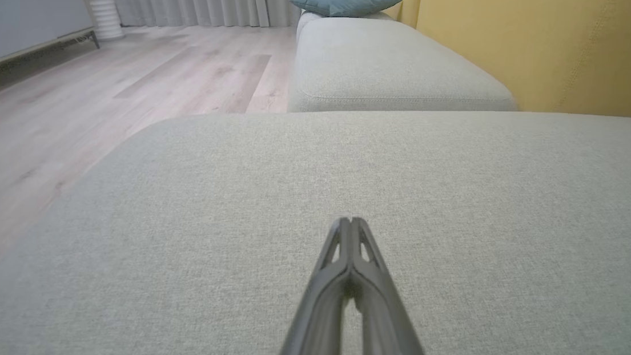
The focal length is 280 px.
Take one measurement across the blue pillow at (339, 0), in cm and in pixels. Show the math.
Actual size ≈ 64.8 cm
Edges: (290, 0), (401, 0)
Apparent size = 401 - 290 = 111 px
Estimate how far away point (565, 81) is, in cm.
60.0
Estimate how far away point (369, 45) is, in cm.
86.4
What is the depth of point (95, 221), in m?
0.249
